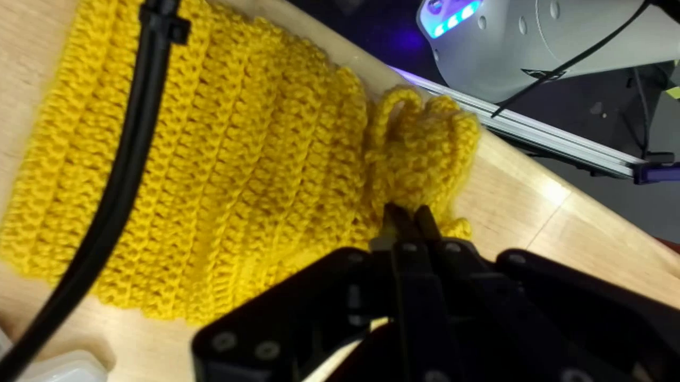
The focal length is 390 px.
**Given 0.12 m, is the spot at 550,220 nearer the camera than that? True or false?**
False.

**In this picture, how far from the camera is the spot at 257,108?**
22.1 cm.

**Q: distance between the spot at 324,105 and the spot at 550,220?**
20.1 cm.

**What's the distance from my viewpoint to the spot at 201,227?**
22.4 cm.

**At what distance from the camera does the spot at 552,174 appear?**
29.7 cm.

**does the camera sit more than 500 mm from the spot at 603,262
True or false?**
False.

